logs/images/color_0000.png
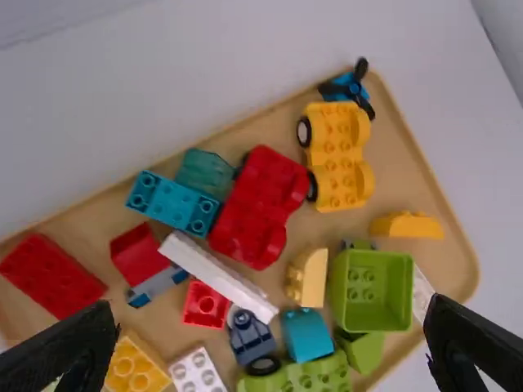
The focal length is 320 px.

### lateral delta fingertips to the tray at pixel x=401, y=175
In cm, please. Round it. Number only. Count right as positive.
14

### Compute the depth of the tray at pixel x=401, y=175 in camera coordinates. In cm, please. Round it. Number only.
33

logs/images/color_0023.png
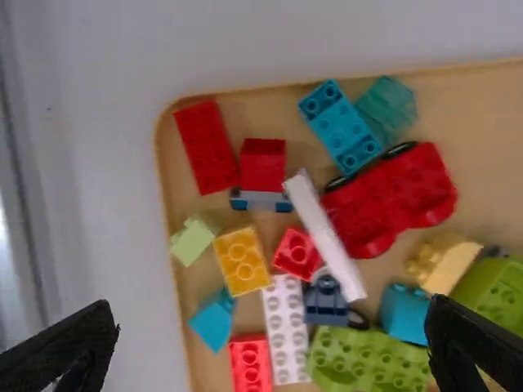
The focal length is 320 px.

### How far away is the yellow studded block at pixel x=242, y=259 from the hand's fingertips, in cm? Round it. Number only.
15

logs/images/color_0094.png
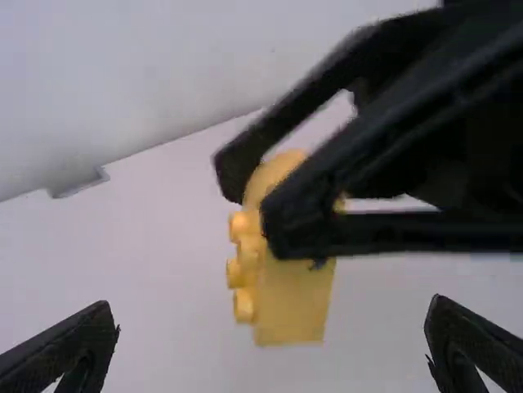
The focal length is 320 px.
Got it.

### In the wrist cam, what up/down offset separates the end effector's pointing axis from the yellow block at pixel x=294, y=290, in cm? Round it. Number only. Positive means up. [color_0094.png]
1

